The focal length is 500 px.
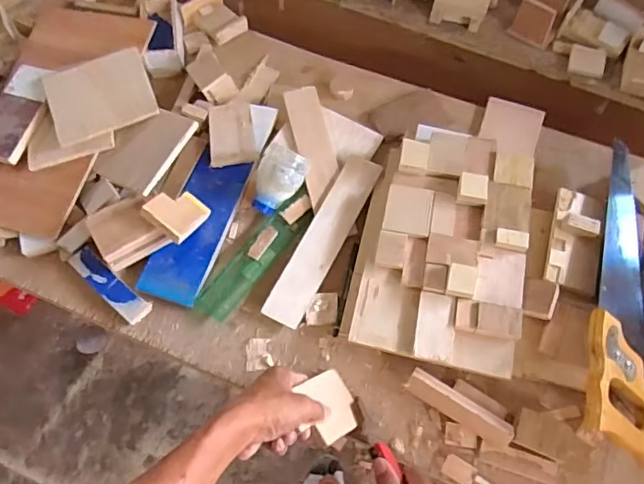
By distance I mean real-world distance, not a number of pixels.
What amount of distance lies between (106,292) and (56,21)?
18.42 inches

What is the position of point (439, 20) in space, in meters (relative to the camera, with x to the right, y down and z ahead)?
(0.192, -0.361, 0.820)

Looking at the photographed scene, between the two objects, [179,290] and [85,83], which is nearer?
[179,290]

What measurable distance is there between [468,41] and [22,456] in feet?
4.58

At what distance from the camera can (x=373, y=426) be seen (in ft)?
1.95

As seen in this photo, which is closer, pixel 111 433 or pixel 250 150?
pixel 250 150

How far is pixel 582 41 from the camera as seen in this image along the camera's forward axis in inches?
30.84

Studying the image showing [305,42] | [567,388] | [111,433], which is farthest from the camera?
[111,433]

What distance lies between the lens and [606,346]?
56.6 cm

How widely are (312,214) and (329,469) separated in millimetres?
824

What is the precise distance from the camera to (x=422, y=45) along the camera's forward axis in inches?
37.10

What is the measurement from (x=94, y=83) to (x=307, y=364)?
0.49 meters

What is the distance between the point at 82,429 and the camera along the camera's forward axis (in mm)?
1308

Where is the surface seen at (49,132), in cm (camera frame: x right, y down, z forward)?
(-38.1, -15.3, 70.7)

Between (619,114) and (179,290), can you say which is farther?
(619,114)

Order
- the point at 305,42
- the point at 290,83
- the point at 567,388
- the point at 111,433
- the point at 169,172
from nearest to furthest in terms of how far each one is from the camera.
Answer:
the point at 567,388 → the point at 169,172 → the point at 290,83 → the point at 305,42 → the point at 111,433

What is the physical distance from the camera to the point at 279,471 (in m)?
1.26

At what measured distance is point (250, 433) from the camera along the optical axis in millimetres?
471

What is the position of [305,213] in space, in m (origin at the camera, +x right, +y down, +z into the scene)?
(-0.023, -0.039, 0.695)

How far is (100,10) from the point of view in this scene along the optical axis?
0.81 meters

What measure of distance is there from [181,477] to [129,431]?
3.393 ft

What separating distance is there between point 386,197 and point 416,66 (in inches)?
16.11

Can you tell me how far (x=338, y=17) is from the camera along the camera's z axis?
0.96 meters
